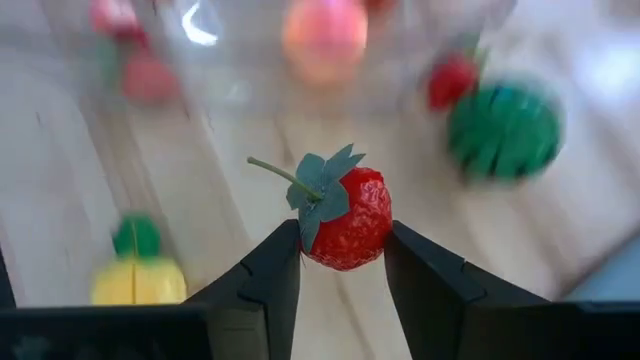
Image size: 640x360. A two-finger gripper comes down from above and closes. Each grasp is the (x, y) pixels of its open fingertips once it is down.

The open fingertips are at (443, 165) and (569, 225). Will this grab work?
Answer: No

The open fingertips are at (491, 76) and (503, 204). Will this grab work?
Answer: Yes

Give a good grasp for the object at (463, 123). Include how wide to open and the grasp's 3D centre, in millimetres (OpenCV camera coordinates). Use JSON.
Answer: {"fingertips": [[454, 81], [529, 197]], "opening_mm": 82, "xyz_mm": [104, -25, 196]}

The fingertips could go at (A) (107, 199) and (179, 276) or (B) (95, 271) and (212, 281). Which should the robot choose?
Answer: B

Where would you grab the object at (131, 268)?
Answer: [[92, 268], [212, 259]]

